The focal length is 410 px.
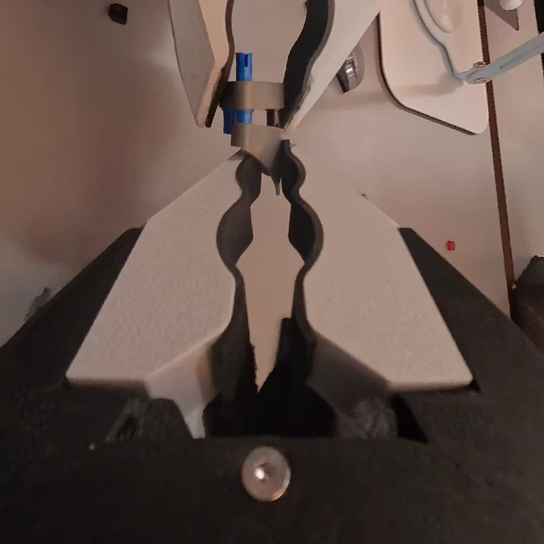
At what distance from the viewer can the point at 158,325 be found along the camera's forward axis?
7.5cm

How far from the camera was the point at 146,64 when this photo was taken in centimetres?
17.7

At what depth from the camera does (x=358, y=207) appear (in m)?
0.10

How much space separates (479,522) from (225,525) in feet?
0.09

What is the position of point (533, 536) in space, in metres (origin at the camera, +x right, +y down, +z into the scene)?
(0.028, 0.027, 0.052)

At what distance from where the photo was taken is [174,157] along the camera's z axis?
18.8 cm

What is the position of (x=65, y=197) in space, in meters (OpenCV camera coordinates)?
(-0.082, -0.032, 0.161)

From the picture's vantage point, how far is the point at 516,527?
5.2 cm

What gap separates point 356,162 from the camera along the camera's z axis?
271mm

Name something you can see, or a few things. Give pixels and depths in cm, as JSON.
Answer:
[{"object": "blue pin", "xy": [244, 66], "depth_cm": 11.1}]

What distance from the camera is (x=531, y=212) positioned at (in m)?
0.45

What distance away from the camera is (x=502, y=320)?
0.08 meters
